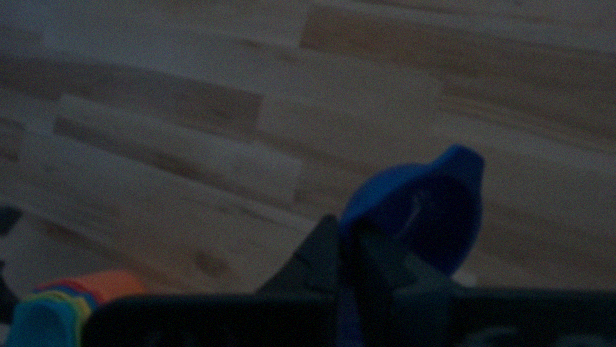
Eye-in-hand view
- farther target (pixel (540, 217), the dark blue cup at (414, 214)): pixel (540, 217)
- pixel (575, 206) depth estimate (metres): 0.201
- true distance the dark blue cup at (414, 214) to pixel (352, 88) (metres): 0.145
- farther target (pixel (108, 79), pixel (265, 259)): pixel (108, 79)
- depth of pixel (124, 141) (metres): 0.301
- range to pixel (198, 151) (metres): 0.278
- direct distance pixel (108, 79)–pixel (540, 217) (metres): 0.393
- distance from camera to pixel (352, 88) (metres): 0.244
